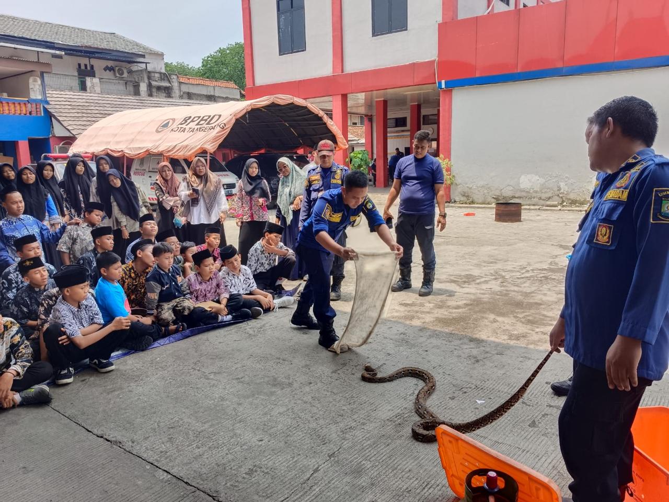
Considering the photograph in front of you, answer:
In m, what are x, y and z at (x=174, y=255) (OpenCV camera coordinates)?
(-1.81, 0.05, 5.72)

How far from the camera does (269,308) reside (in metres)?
5.41

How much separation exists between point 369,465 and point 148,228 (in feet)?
13.3

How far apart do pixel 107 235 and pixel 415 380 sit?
10.8 feet

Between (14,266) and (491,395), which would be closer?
(491,395)

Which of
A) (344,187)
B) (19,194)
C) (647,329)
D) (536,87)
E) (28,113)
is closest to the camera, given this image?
(647,329)

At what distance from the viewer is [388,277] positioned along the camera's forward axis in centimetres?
384

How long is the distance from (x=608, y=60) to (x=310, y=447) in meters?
12.9

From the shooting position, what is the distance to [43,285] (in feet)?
13.3

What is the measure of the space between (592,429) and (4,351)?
136 inches

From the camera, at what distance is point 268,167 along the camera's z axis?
15.8 m

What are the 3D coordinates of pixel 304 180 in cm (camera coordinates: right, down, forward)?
(-44, -103, 733)

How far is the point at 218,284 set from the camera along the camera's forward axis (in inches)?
204

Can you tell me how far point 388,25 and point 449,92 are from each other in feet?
10.7

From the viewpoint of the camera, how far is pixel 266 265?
236 inches

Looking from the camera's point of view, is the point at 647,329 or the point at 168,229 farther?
the point at 168,229

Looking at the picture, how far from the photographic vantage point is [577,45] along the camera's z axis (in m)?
12.5

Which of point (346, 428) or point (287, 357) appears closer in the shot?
point (346, 428)

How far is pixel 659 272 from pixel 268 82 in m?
19.0

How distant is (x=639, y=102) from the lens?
5.84ft

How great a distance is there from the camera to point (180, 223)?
280 inches

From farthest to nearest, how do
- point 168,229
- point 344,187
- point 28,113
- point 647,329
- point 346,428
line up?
point 28,113 > point 168,229 > point 344,187 > point 346,428 > point 647,329

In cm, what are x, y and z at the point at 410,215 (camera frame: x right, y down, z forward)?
(89, -41, 586)
